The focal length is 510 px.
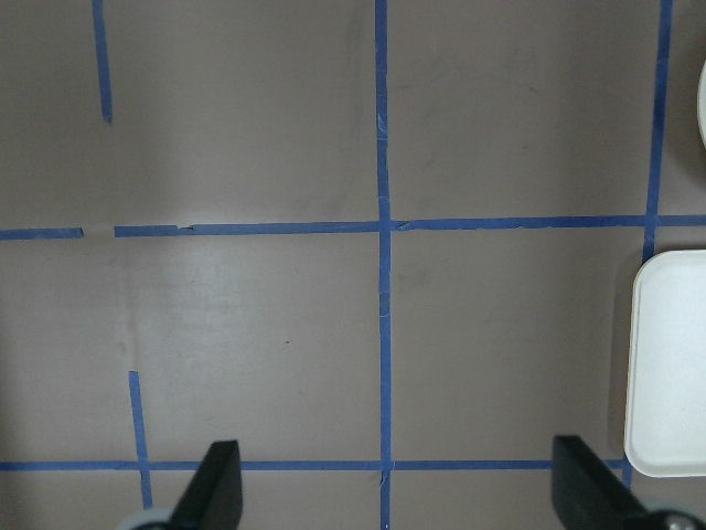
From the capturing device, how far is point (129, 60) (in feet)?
1.47

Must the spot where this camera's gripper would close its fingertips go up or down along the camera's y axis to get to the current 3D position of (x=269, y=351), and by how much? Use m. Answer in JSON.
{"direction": "down", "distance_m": 0.026}

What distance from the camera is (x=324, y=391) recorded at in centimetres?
50.1

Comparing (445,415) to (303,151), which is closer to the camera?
(303,151)

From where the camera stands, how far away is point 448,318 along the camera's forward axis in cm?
48.3

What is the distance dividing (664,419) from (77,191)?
1.951 ft

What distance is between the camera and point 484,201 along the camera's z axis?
0.46m

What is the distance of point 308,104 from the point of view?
45.0cm

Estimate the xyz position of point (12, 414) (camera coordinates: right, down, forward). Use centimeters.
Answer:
(-34.8, 15.2, 51.8)

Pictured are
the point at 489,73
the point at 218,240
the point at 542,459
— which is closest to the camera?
the point at 489,73

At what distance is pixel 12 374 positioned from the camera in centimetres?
51.0

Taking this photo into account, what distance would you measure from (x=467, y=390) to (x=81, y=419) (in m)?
0.39

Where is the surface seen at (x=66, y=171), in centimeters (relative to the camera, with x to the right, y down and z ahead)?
(-26.4, -8.5, 46.9)

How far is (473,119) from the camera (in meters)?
0.45

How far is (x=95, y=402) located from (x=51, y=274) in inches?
5.28

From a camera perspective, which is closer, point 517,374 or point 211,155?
point 211,155

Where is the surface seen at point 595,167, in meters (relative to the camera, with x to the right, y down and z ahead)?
(0.211, -0.086, 0.452)

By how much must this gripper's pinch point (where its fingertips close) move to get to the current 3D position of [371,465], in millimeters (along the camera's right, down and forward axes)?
(4, 143, 354)

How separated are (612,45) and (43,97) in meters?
0.50

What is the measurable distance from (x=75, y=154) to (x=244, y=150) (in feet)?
0.51

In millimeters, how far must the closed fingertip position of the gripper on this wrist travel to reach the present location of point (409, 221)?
323

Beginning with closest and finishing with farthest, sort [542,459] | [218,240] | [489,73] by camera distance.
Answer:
[489,73] < [218,240] < [542,459]

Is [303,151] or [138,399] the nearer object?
[303,151]

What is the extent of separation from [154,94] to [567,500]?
0.45 m

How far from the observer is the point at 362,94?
447mm

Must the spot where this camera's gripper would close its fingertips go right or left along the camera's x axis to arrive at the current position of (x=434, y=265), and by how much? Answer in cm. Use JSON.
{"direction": "right", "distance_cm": 6.1}

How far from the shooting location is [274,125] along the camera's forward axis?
45.4 cm
